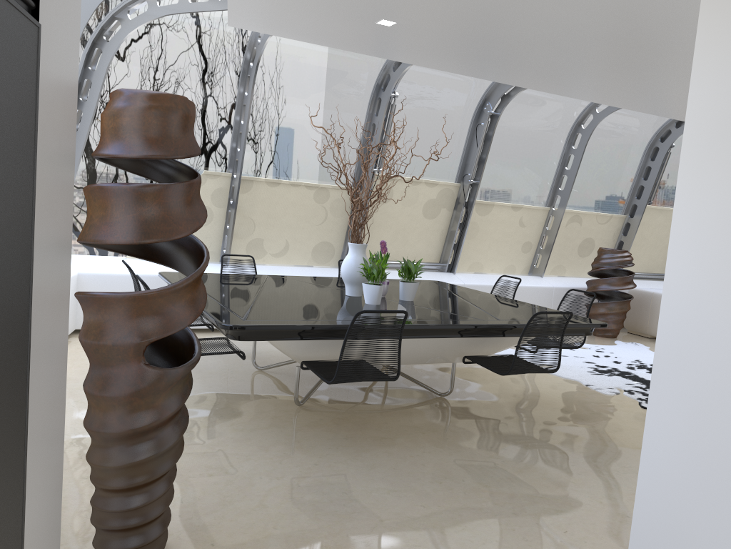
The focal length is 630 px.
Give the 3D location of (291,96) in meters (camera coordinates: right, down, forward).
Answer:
(-0.81, -1.96, 6.97)

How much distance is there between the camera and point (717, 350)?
2.12 meters

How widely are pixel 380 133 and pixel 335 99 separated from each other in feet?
2.09

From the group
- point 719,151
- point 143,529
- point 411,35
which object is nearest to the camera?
point 719,151

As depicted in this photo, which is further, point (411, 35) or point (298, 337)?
point (411, 35)

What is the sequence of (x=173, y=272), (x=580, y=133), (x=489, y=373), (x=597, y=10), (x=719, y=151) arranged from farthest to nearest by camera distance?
1. (x=580, y=133)
2. (x=489, y=373)
3. (x=173, y=272)
4. (x=597, y=10)
5. (x=719, y=151)

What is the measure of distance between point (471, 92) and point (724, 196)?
19.4ft

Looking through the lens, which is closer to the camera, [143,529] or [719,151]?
[719,151]

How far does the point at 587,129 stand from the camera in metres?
8.51

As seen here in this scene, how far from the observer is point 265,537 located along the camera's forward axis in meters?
2.78

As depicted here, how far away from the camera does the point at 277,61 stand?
6686 mm

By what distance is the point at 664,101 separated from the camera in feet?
22.3

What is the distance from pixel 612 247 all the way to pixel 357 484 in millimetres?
7740

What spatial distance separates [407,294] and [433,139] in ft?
10.9

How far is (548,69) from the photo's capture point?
5863mm

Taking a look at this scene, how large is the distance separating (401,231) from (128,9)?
13.2ft

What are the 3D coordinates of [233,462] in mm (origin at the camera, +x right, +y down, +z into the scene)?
(-738, 1054, 3547)

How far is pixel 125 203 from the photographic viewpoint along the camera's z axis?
225 centimetres

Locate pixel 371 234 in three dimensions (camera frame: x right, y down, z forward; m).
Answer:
(0.08, -0.50, 8.03)

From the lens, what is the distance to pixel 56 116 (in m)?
1.61

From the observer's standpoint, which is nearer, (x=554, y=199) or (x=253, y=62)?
(x=253, y=62)

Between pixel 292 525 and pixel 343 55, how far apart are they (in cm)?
525

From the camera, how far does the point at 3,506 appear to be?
4.37 ft
